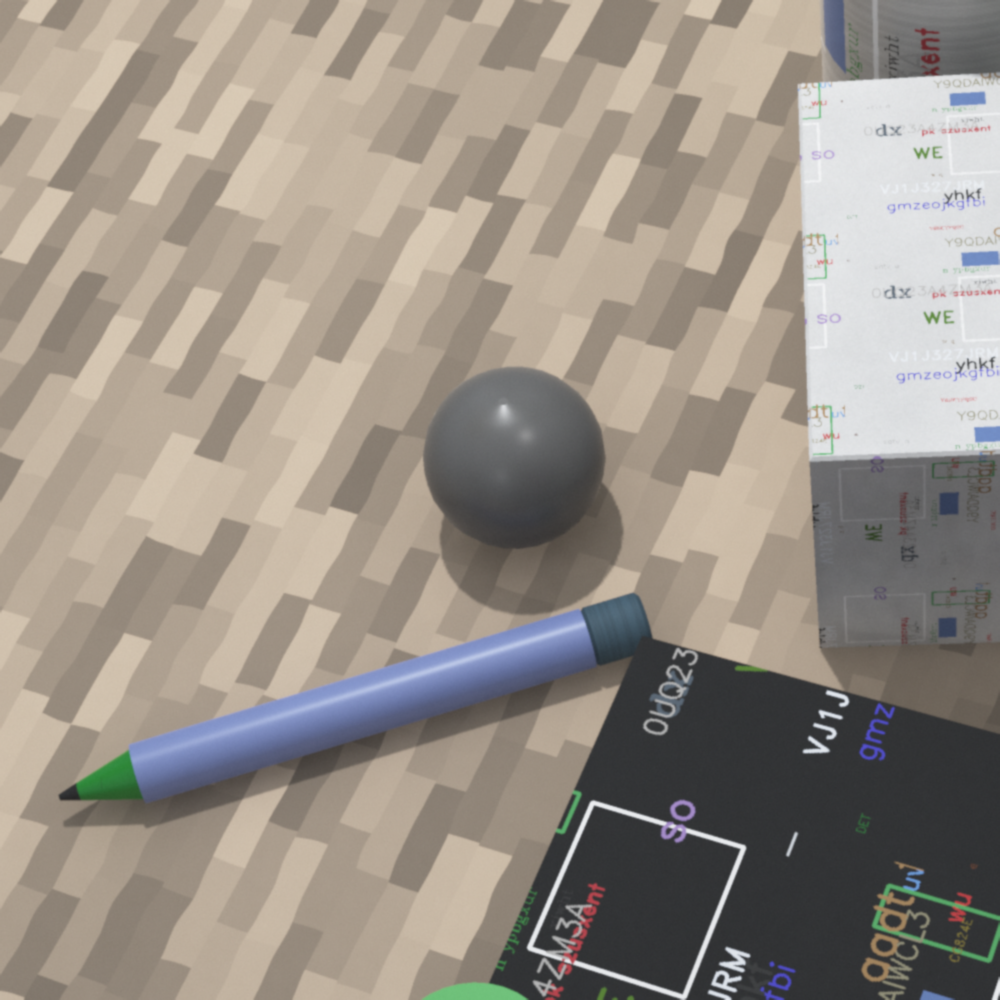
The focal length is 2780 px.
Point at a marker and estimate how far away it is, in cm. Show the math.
Position in the image: (370, 703)
Edges: (59, 797), (647, 619)
Apparent size = √((647 - 59)² + (797 - 619)²) = 614 px
Physical size ≈ 14.7 cm
Depth = focal length · physical size / apparent size = 2780 · 14.7 / 614 = 66.6 cm
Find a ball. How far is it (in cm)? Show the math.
Position in the image: (514, 457)
Edges: (424, 471), (603, 443)
Apparent size = √((603 - 424)² + (471 - 443)²) = 181 px
Physical size ≈ 4.4 cm
Depth = focal length · physical size / apparent size = 2780 · 4.4 / 181 = 67.6 cm
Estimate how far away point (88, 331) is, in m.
0.765
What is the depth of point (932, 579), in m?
0.649
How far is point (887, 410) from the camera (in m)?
0.619
